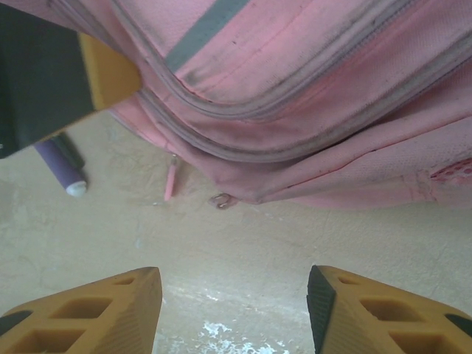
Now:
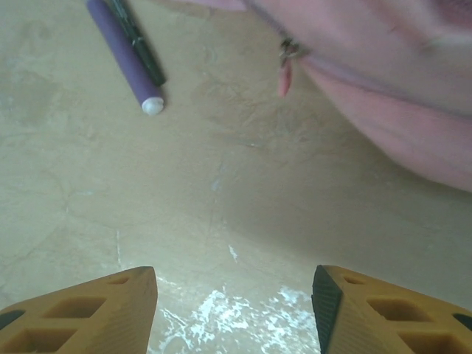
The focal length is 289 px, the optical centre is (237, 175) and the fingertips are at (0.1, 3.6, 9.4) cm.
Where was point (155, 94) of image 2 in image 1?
[76, 179]
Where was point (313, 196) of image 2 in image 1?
[212, 238]
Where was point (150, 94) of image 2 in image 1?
[72, 179]
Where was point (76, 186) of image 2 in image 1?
[44, 265]
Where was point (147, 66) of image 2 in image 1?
[67, 156]
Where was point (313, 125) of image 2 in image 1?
[198, 176]
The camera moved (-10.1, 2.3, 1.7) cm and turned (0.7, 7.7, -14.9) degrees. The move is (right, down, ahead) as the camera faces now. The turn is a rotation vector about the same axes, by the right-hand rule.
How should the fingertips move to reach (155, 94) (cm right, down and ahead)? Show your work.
Same point in image 1: (76, 179)
Lens distortion: small
Without the rotation = (76, 179) rotated by (-0.7, -7.7, 14.9) degrees = (26, 132)
Disparity in x = 26 - 155 = -129 px
Pixels from centre = 26 - 237 = -211 px
Depth = (focal length × move right - pixels from centre × move ahead) / disparity = (289 × (-10.1) - (-211) × 1.7) / (-129) = (-2918.9 - (-358.7)) / (-129) = -2560.2 / (-129) = 19.8 cm
Right of the camera = (x - centre x) × depth / focal length = (155 - 237) × 19.8 / 289 = -5.6 cm
Down from the camera = (y - centre y) × depth / focal length = (94 - 175) × 19.8 / 289 = -5.5 cm
From the fingertips = (right, down, depth) - fingertips = (-5.6, -5.5, 19.8) - (0.1, 3.6, 9.4) = (-5.7, -9.1, 10.4) cm
Would closing now pinch that exact spot? no
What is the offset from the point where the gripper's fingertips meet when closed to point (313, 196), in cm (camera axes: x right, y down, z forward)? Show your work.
Same point in image 1: (212, 238)
Lens distortion: small
Without the rotation = (212, 238) rotated by (-0.7, -7.7, 14.9) degrees = (156, 229)
Disparity in x = 156 - 313 = -157 px
Pixels from centre = 156 - 237 = -81 px
Depth = (focal length × move right - pixels from centre × move ahead) / disparity = (289 × (-10.1) - (-81) × 1.7) / (-157) = (-2918.9 - (-137.7)) / (-157) = -2781.2 / (-157) = 17.7 cm
Right of the camera = (x - centre x) × depth / focal length = (313 - 237) × 17.7 / 289 = 4.7 cm
Down from the camera = (y - centre y) × depth / focal length = (196 - 175) × 17.7 / 289 = 1.3 cm
From the fingertips = (right, down, depth) - fingertips = (4.7, 1.3, 17.7) - (0.1, 3.6, 9.4) = (4.6, -2.3, 8.3) cm
Would closing now pinch that exact spot? no
